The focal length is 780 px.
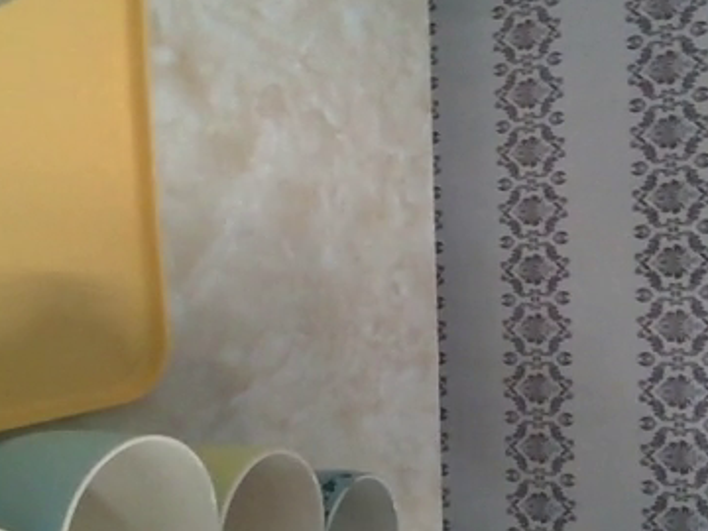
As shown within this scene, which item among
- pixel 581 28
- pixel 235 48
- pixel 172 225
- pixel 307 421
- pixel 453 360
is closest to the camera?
pixel 172 225

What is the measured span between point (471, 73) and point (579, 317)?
0.28 m

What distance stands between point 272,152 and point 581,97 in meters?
0.37

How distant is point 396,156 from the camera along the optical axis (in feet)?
2.31

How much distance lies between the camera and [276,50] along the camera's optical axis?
0.56m

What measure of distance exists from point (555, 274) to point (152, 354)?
467mm

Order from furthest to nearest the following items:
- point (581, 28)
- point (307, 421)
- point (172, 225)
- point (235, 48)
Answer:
point (581, 28) → point (307, 421) → point (235, 48) → point (172, 225)

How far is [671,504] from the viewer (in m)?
0.70

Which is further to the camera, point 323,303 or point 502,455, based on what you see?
point 502,455

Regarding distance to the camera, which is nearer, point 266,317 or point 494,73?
point 266,317

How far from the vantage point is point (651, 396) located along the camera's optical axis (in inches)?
28.30

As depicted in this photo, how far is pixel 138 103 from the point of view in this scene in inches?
17.15

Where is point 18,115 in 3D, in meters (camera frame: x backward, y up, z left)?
(-0.373, 0.073, 0.162)

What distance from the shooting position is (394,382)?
67.7cm

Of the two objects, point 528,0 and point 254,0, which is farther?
point 528,0

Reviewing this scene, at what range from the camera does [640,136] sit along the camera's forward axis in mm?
740

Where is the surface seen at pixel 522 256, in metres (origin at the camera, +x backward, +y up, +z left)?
(-0.793, 0.008, -0.170)

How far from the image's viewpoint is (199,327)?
47.4 centimetres

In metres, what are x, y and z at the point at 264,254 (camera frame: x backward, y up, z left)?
(-0.534, 0.007, 0.062)

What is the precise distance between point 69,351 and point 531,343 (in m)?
0.51

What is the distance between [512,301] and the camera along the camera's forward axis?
0.80 m

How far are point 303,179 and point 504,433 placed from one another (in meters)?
0.37

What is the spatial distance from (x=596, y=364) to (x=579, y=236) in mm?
125
